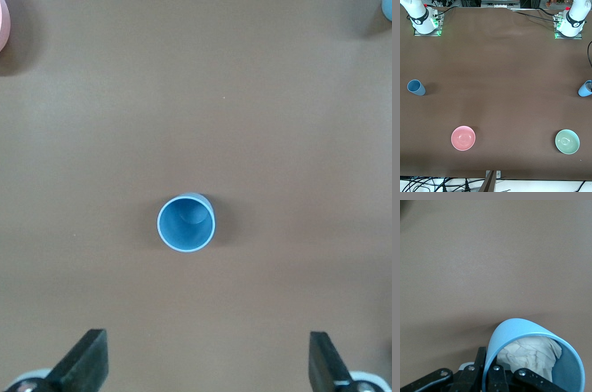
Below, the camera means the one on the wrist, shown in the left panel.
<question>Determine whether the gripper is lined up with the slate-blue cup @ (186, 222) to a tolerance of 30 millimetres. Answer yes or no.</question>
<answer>no</answer>
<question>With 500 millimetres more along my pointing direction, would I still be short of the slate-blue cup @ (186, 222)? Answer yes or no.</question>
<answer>no</answer>
